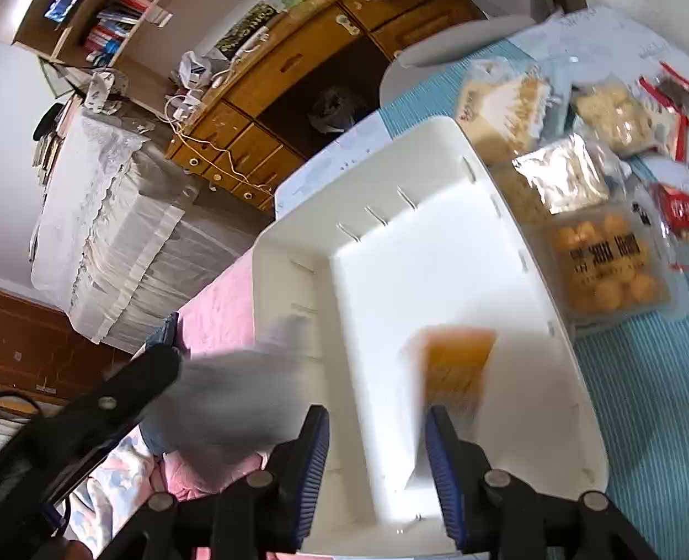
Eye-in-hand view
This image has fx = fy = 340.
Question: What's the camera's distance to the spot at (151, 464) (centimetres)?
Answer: The depth is 81.0 cm.

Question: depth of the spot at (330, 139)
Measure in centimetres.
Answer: I'd estimate 147.5 cm.

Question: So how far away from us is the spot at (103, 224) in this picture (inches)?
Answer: Looks like 49.7 in.

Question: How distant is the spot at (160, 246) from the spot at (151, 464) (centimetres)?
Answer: I'd say 93.6 cm.

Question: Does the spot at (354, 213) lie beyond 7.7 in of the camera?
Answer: yes

